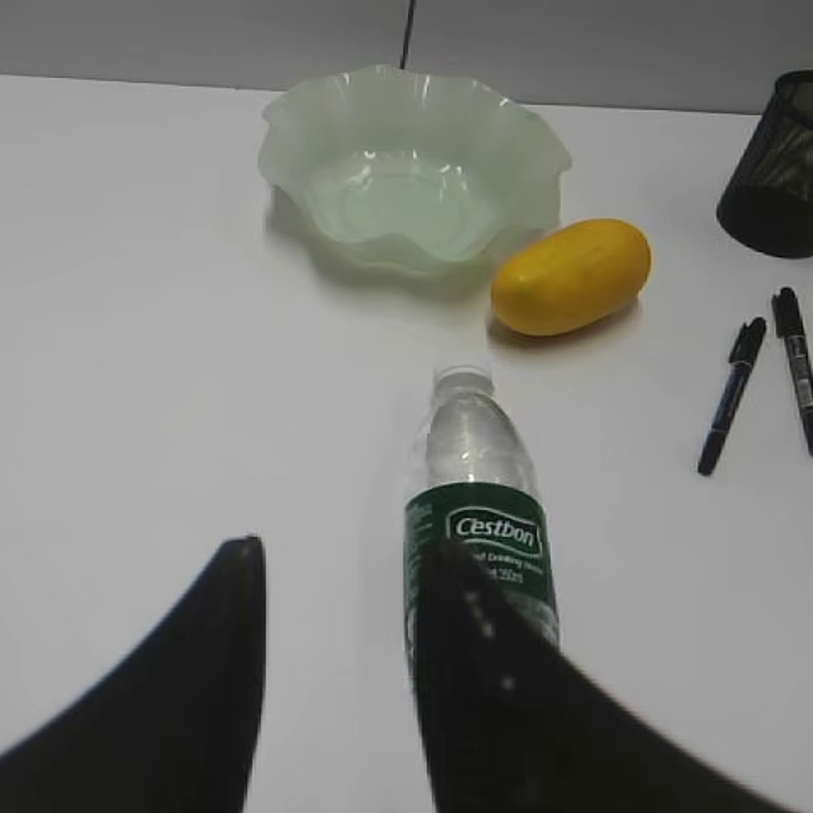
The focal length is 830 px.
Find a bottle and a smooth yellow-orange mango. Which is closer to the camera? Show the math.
Bottle: pixel (475, 481), depth ≈ 37.4 cm
Smooth yellow-orange mango: pixel (583, 271), depth ≈ 49.2 cm
Compare the depths: 37.4 < 49.2
Closer: bottle
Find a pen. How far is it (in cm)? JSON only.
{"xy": [786, 309], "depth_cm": 54.3}
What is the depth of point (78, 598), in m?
0.372
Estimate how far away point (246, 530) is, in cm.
40.3
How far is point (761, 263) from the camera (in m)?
0.586
